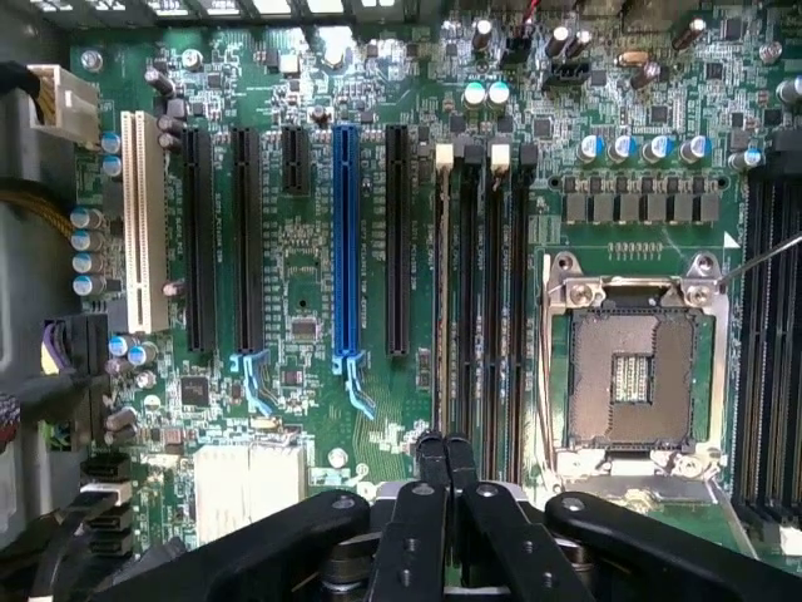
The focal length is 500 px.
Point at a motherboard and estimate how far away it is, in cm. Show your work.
Pixel: (374, 235)
Opposite edges: (74, 286), (760, 286)
Span in the image = 760 - 74 = 686 px
Actual span ~ 27.5 cm
Distance from the camera = focal length * actual span / span in the image = 500 * 27.5 / 686 = 20.0 cm
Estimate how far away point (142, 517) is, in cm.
21.5
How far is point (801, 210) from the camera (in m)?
0.191
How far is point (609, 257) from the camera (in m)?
0.198
